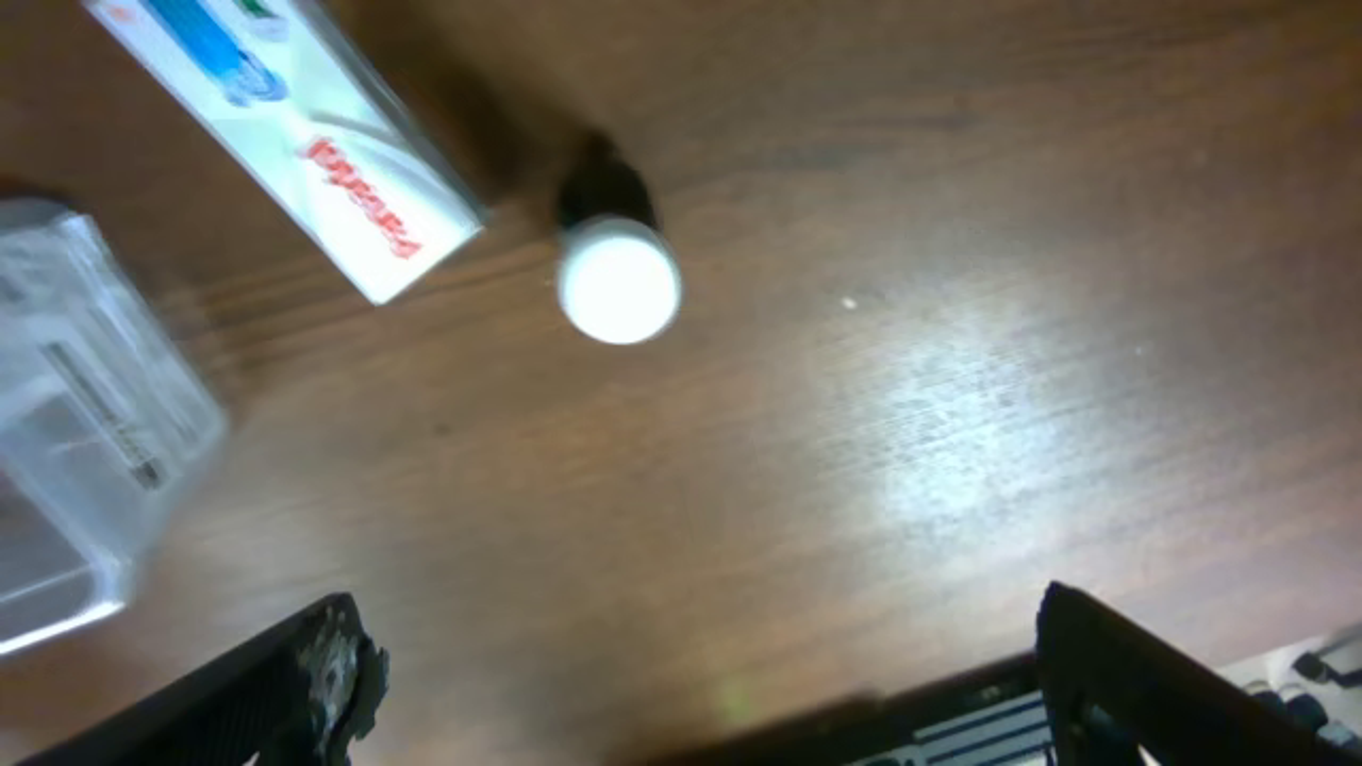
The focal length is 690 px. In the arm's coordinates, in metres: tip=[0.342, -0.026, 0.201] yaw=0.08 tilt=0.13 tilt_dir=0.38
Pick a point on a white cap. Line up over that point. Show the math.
White cap: pixel (618, 273)
Spot straight below the gripper: (615, 274)
Offset right in the image ≈ -0.003 m
Offset up in the image ≈ 0.027 m
Image right, in the arm's axes = (cos(yaw), sin(yaw)) = (cos(0.08), sin(0.08)) = (0.997, 0.080)
Image up, in the arm's axes = (-sin(yaw), cos(yaw)) = (-0.080, 0.997)
Move = offset right * image right + offset up * image up = -0.003 * (0.997, 0.080) + 0.027 * (-0.080, 0.997) = (-0.005, 0.027) m
Target = tip + move = (0.342, -0.026) + (-0.005, 0.027) = (0.337, 0.001) m
Length of the move = sqrt((-0.005)^2 + 0.027^2) = 0.027 m
Lined up to begin with (within 0.02 m)? 0.027 >= 0.02, so no
